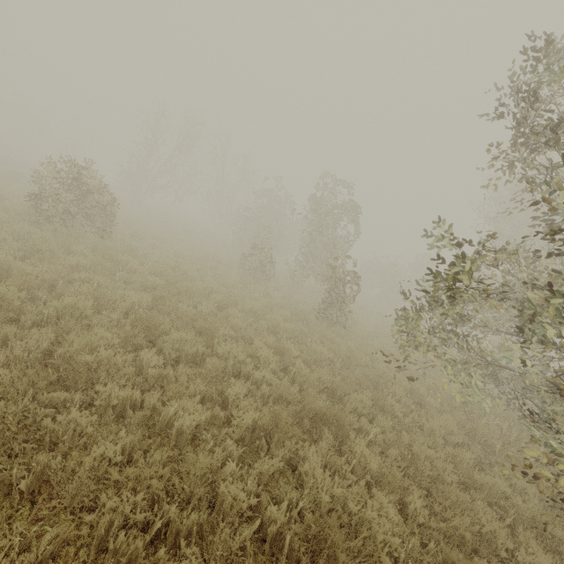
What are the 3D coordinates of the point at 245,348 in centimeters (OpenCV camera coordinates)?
(-87, 159, 673)

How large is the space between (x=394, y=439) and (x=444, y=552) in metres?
2.10

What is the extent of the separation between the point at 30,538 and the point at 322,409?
3838 mm

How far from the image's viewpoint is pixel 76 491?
2.72 meters

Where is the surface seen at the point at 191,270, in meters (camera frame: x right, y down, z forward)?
(-3.67, -0.48, 11.45)

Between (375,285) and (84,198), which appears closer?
(84,198)

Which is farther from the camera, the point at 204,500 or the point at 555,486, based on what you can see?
the point at 555,486

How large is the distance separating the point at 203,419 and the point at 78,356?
196 centimetres

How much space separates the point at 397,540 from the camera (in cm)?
302

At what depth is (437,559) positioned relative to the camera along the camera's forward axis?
3.18 m

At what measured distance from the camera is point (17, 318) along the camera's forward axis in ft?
16.9

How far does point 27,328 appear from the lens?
488cm

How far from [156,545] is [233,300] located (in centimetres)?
771

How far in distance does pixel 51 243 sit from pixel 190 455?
7285mm

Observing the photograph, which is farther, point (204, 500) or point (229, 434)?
point (229, 434)

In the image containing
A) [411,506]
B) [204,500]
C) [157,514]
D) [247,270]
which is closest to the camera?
[157,514]

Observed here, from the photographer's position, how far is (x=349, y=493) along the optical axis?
3602 millimetres

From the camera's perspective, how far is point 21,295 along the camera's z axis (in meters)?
4.84

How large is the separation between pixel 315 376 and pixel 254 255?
1079 centimetres

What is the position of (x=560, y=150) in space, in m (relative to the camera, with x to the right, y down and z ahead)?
(3.76, -1.78, 3.82)

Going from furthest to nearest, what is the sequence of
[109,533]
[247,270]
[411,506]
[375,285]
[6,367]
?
[375,285] → [247,270] → [411,506] → [6,367] → [109,533]
